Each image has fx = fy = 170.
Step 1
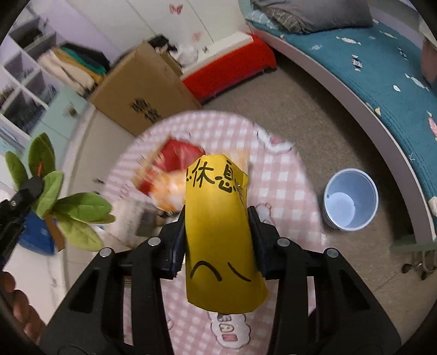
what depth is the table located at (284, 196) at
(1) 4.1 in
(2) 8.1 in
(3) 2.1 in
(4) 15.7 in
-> 2
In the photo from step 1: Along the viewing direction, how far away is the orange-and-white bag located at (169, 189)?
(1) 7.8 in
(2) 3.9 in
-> 1
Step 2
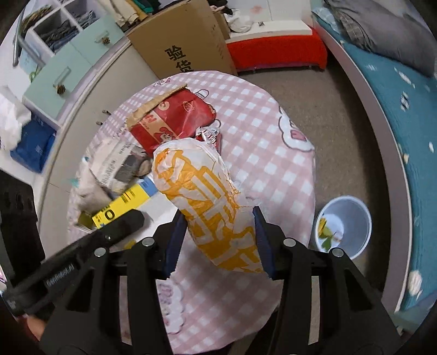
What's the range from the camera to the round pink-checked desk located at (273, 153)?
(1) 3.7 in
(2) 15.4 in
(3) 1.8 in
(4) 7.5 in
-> 4
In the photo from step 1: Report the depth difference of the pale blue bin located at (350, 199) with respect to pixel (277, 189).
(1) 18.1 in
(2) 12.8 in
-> 1
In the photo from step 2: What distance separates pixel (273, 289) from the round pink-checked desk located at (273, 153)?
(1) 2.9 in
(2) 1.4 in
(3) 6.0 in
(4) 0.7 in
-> 3
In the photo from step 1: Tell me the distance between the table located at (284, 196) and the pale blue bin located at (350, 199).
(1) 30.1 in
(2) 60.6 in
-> 1
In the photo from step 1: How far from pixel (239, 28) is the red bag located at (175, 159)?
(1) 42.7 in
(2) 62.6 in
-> 2
